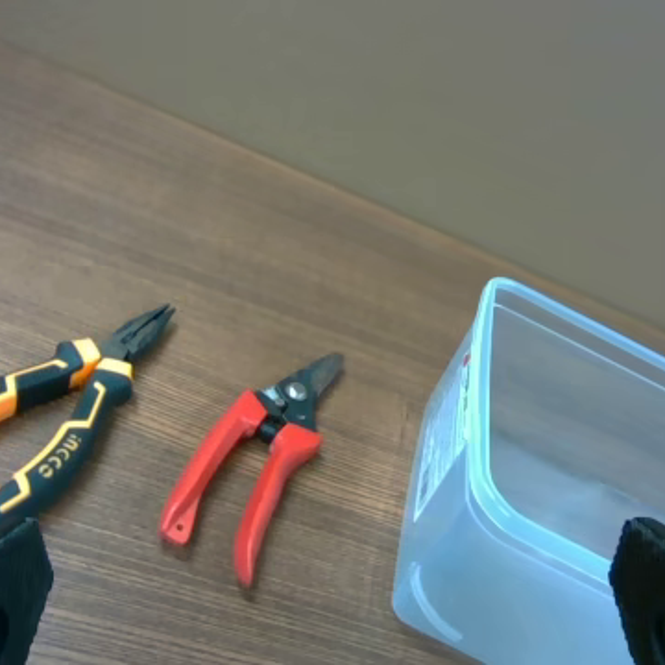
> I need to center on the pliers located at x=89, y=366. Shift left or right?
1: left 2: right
1
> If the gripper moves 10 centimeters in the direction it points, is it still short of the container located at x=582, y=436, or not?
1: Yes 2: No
1
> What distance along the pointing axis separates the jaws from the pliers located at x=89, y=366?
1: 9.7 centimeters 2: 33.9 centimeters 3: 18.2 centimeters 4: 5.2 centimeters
3
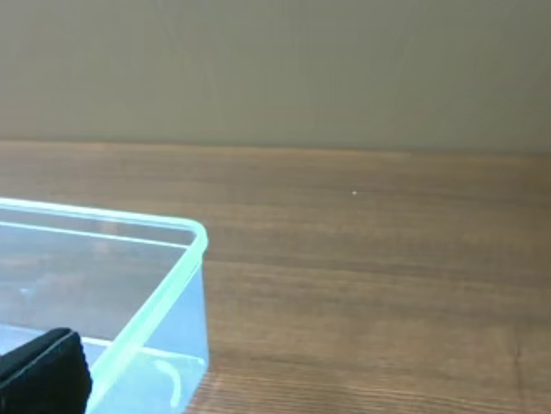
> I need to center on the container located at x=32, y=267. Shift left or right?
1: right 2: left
2
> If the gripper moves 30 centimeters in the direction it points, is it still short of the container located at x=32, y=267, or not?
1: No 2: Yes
1
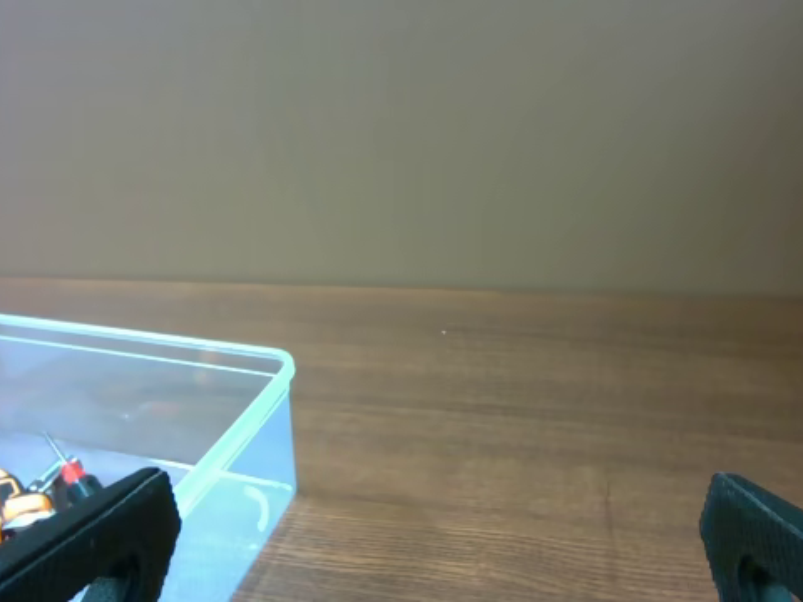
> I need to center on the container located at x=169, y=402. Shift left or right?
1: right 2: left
2
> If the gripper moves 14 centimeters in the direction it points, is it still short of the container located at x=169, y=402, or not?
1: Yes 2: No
1
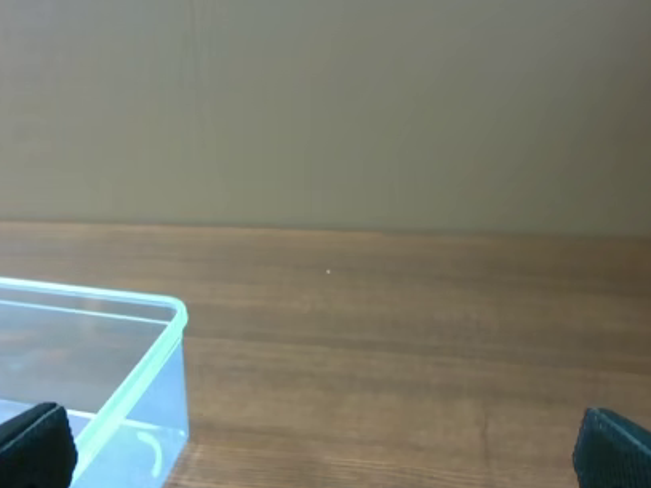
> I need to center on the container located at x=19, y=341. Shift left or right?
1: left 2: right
1
